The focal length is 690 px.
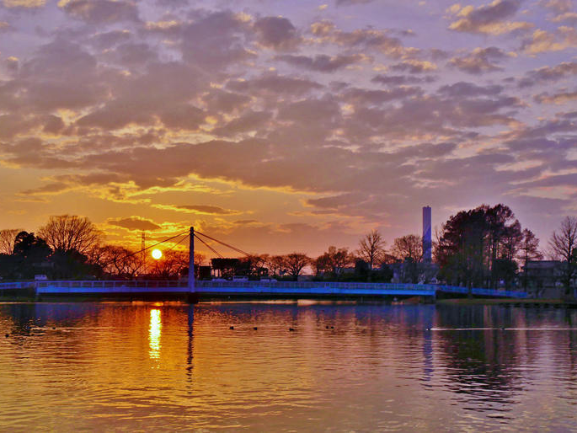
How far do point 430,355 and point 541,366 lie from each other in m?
6.74

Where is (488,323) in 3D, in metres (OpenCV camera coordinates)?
(20.40, 10.98, 70.36)

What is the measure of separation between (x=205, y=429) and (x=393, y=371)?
13.4 m

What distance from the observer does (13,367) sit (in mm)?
31867

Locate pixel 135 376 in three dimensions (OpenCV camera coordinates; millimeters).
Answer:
(-6562, 6835, 29488)

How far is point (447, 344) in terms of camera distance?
46.0m

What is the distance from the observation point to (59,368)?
3171 cm

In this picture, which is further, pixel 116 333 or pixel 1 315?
pixel 1 315

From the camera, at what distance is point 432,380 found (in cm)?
2846

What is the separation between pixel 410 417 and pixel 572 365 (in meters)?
16.5

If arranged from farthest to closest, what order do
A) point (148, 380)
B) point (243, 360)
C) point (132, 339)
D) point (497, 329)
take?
point (497, 329)
point (132, 339)
point (243, 360)
point (148, 380)

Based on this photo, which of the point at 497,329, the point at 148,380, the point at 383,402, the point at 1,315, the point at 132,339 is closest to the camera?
the point at 383,402

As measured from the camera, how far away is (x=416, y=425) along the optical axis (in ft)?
66.1

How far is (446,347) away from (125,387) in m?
23.6

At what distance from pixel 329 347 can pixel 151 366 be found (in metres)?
13.5

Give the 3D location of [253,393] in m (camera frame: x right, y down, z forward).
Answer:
(-1.30, 6.52, 25.31)

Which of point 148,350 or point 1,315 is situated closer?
point 148,350

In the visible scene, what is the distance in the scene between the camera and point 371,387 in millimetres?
26716

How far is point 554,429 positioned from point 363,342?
1054 inches

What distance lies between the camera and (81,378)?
28.6 m

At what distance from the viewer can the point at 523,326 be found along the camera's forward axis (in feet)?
219

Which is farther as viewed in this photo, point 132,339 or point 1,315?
point 1,315

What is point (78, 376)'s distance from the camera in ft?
95.3
